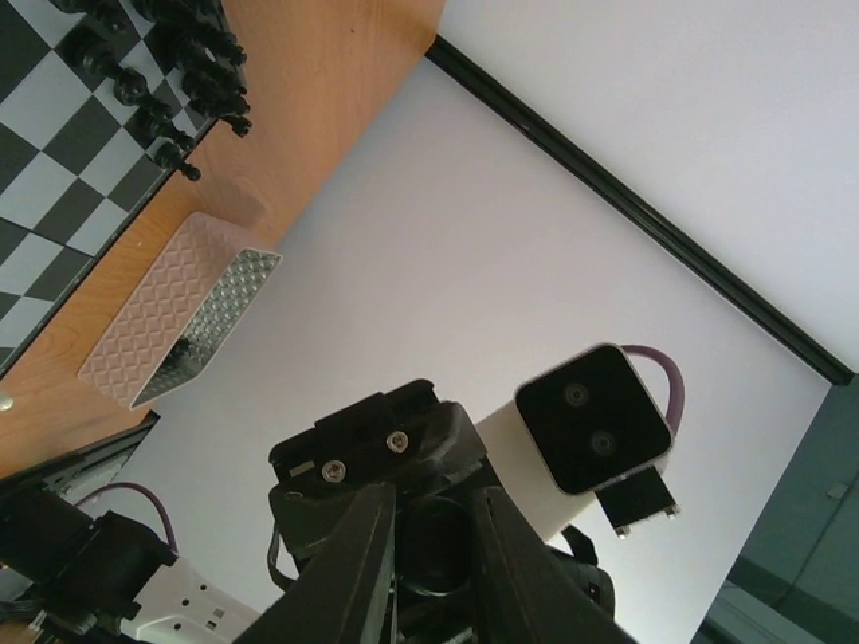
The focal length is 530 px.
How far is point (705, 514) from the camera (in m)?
0.902
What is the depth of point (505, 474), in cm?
19.3
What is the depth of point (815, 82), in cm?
51.9
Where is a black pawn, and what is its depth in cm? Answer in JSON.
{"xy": [168, 157], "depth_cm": 29.2}
